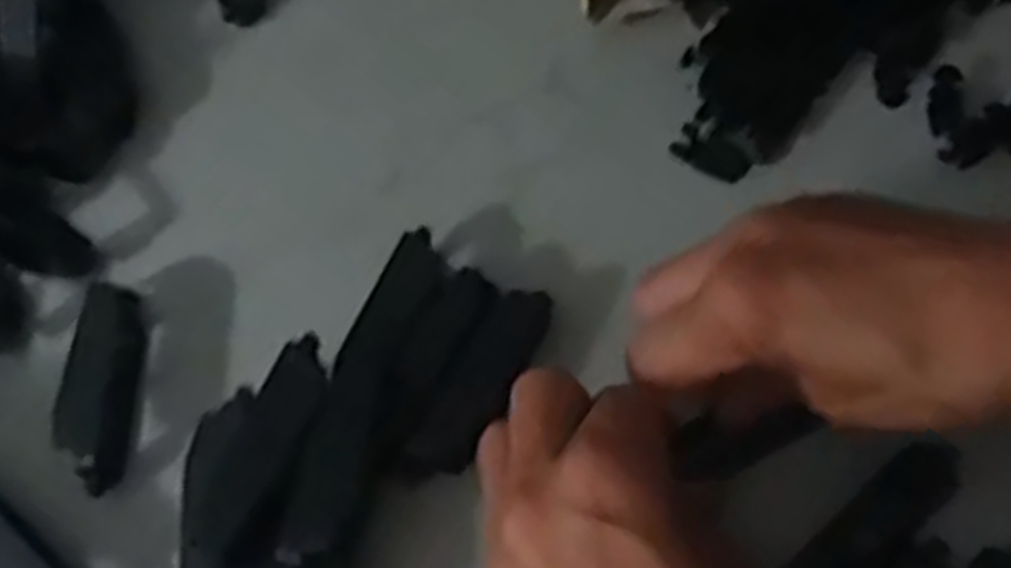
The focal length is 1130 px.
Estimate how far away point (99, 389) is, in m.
0.36
